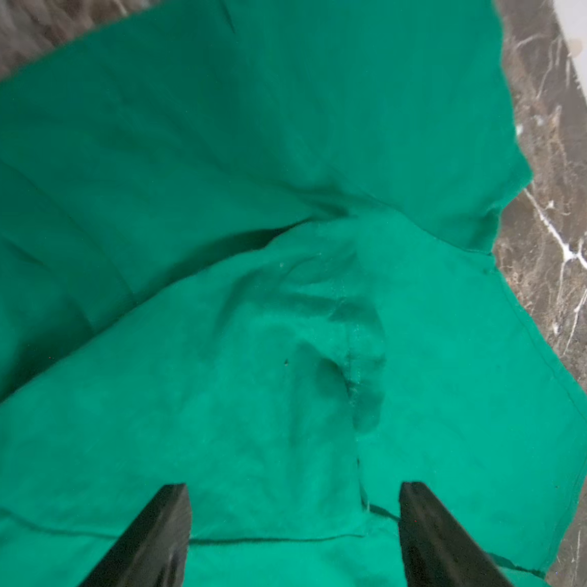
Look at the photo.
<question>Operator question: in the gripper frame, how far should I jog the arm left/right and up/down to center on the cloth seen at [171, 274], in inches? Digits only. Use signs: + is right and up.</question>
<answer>(-2.0, 1.3)</answer>
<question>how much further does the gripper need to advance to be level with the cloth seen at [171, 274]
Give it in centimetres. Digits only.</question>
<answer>7.0</answer>
